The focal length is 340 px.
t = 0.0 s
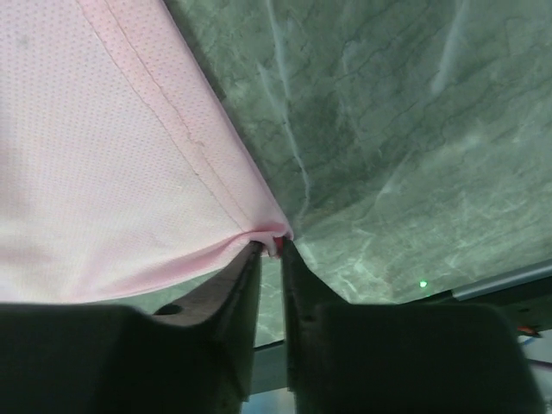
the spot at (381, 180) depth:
4.9 inches
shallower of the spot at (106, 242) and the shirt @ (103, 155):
the shirt @ (103, 155)
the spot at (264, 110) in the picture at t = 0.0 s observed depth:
3.9 inches
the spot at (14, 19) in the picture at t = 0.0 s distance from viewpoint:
3.0 inches
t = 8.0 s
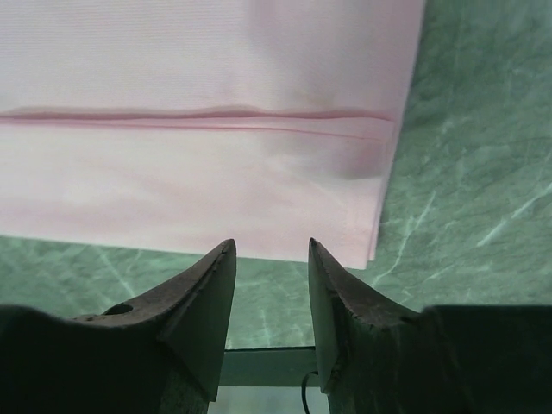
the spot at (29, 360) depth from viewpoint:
1.4 inches
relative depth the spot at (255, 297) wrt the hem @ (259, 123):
5.2 inches
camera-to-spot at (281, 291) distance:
11.0 inches
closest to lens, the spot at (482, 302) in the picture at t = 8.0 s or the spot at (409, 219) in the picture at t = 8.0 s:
the spot at (409, 219) in the picture at t = 8.0 s
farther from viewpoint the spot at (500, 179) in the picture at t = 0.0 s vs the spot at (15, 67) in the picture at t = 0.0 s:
the spot at (500, 179) in the picture at t = 0.0 s
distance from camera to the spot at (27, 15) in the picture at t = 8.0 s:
5.5 inches
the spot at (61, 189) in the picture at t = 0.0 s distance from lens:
4.6 inches
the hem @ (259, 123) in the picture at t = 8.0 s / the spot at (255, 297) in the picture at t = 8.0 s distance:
7.0 inches
